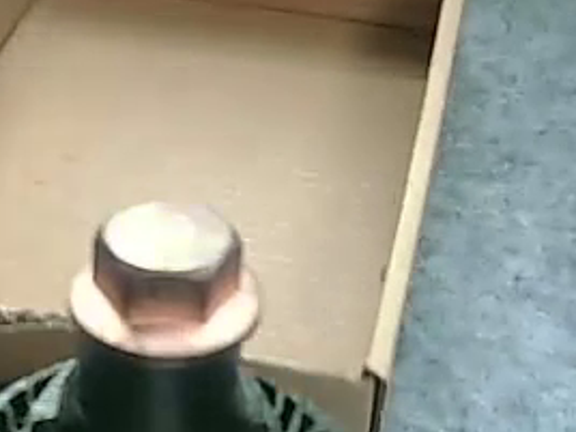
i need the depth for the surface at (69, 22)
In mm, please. approximately 324 millimetres
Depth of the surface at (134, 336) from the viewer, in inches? approximately 3.9 inches
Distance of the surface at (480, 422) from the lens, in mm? approximately 243 millimetres
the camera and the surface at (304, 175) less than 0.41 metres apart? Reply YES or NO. YES
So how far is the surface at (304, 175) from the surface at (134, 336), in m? approximately 0.189 metres
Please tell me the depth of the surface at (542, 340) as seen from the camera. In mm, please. approximately 256 millimetres
